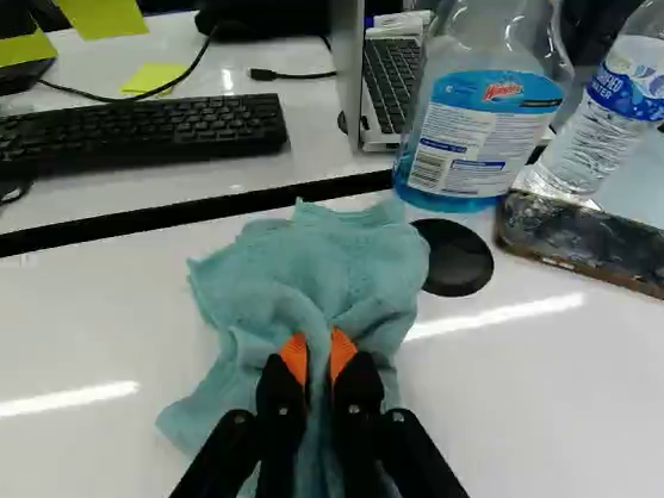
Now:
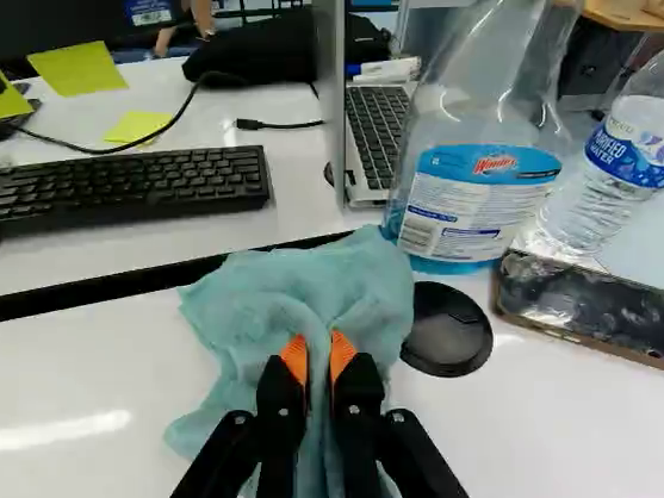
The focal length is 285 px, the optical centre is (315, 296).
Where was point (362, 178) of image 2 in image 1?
[376, 123]
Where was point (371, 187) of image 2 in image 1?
[384, 132]
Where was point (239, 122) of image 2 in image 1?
[253, 72]
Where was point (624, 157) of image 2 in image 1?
[621, 91]
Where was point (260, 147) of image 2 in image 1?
[275, 95]
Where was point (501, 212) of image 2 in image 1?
[507, 142]
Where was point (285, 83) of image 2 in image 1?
[298, 37]
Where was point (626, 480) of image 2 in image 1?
[608, 381]
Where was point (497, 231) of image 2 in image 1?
[502, 164]
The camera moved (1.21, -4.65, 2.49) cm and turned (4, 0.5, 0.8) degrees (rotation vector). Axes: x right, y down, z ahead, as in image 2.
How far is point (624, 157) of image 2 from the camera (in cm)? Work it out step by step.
In image 1: (621, 91)
Lens distortion: too large to triangulate
Depth: about 18.9 cm
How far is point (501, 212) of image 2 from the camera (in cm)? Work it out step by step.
In image 1: (507, 142)
Lens distortion: small
Without the rotation = (507, 142) rotated by (-4, -0.5, -0.8) degrees = (495, 165)
Parallax in y = 165 - 212 = -47 px
Pixels from centre = 165 - 296 = -131 px
Depth = (focal length * move down - pixels from centre * move ahead) / parallax = (285 * (-4.65) - (-131) * 2.49) / (-47) = (-1325.25 - (-326.19)) / (-47) = -999.06 / (-47) = 21.3 cm
